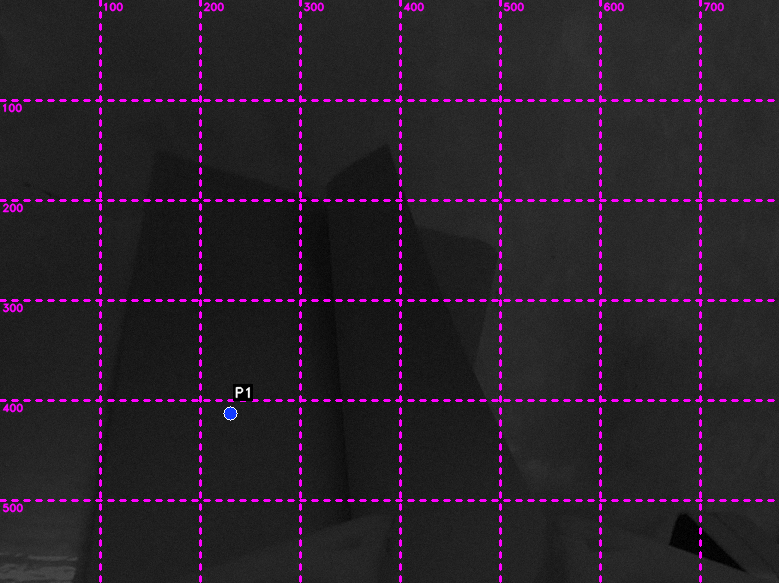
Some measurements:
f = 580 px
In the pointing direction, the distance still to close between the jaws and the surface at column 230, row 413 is 0.033m.
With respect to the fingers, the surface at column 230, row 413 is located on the left.
